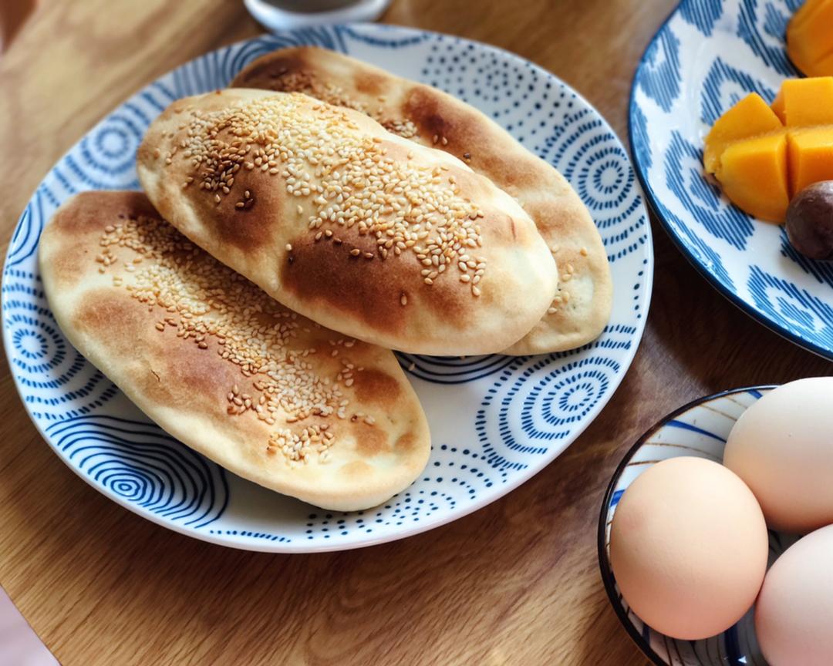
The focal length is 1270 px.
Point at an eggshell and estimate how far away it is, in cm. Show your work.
Pixel: (688, 548)
Opposite edges: (683, 458), (695, 637)
Apparent size = √((695 − 683)² + (637 − 458)²) = 179 px
Actual size ≈ 5.2 cm
Distance from the camera = focal length × actual size / apparent size = 1270 × 5.2 / 179 = 36.9 cm
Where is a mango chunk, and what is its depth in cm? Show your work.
Pixel: (757, 176)
Opposite edges: (749, 139), (767, 220)
Apparent size = √((767 − 749)² + (220 − 139)²) = 83 px
Actual size ≈ 3.2 cm
Distance from the camera = focal length × actual size / apparent size = 1270 × 3.2 / 83 = 49.0 cm
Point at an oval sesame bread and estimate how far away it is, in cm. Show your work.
Pixel: (350, 222)
Opposite edges: (150, 132), (547, 309)
Apparent size = √((547 − 150)² + (309 − 132)²) = 435 px
Actual size ≈ 14.9 cm
Distance from the camera = focal length × actual size / apparent size = 1270 × 14.9 / 435 = 43.5 cm
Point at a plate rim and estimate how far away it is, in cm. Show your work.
Pixel: (415, 528)
Opposite edges: (95, 488), (635, 183)
Apparent size = √((635 − 95)² + (488 − 183)²) = 620 px
Actual size ≈ 19.8 cm
Distance from the camera = focal length × actual size / apparent size = 1270 × 19.8 / 620 = 40.6 cm
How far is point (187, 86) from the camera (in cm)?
53.1
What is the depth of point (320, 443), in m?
0.42
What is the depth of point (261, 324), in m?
0.45
